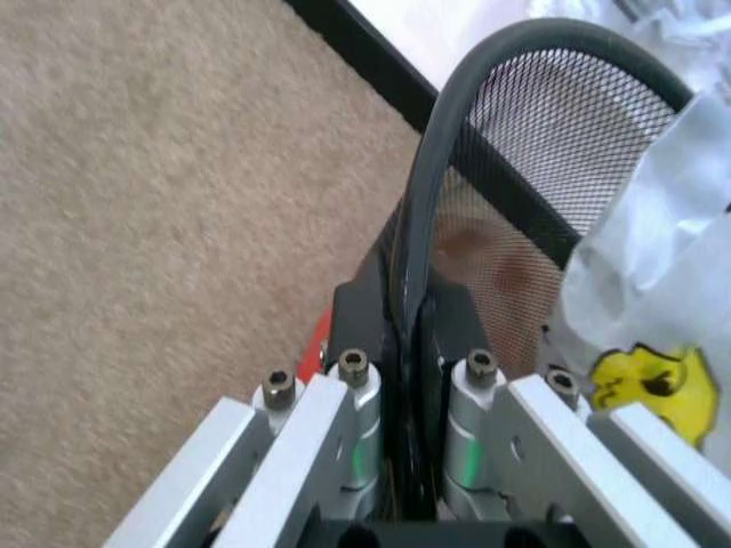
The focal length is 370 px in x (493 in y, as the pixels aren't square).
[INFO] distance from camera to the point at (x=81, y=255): 28.6 cm
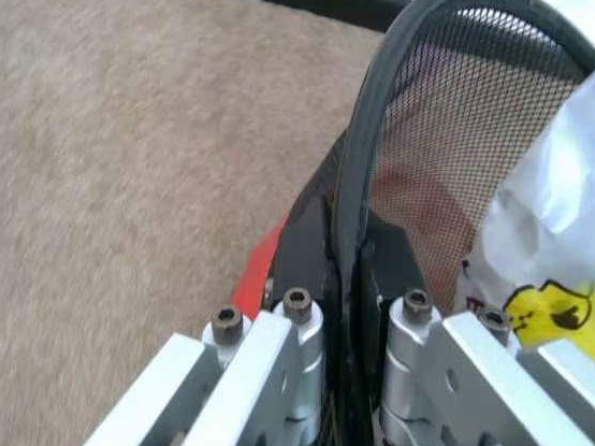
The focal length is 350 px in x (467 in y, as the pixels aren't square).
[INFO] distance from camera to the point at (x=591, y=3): 49.9 cm
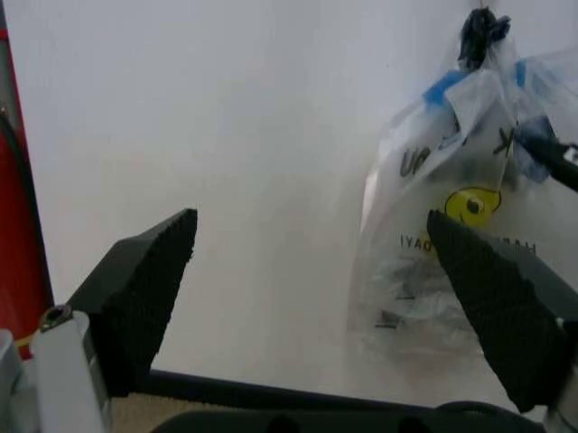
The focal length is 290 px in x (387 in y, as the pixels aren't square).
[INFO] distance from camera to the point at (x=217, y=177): 53.7 cm
